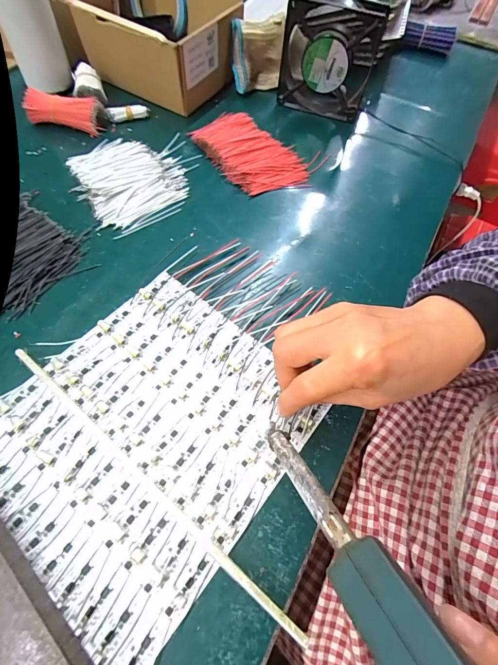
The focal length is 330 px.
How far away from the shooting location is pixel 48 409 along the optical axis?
0.820 ft

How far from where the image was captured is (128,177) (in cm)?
37.0

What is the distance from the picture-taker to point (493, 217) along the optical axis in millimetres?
1213

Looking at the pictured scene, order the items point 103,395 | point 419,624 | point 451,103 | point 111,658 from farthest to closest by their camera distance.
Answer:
point 451,103, point 103,395, point 111,658, point 419,624

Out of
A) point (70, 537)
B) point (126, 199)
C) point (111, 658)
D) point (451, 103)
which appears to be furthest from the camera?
point (451, 103)

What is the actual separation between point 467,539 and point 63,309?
13.83 inches

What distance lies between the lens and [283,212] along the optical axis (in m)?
0.380

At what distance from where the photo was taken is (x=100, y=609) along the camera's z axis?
0.637 ft

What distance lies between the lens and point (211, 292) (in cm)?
31.6

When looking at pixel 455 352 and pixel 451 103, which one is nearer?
pixel 455 352

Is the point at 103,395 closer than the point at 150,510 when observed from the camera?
No

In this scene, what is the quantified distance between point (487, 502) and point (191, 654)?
0.200 m

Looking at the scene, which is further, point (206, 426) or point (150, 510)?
point (206, 426)

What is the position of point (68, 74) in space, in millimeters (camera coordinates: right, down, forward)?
(-253, -361, 464)

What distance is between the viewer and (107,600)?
0.196 metres

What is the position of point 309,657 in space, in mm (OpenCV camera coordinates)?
(50, 266, 272)

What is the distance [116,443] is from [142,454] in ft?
0.068

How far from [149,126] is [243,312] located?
33.2cm

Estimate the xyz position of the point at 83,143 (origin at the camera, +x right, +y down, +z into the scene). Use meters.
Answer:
(-0.212, -0.243, 0.426)

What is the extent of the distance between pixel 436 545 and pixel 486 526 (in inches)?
2.33

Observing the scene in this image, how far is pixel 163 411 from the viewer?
0.256 m

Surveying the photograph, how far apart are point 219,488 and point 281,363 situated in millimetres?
98

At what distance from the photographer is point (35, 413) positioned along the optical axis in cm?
24.7
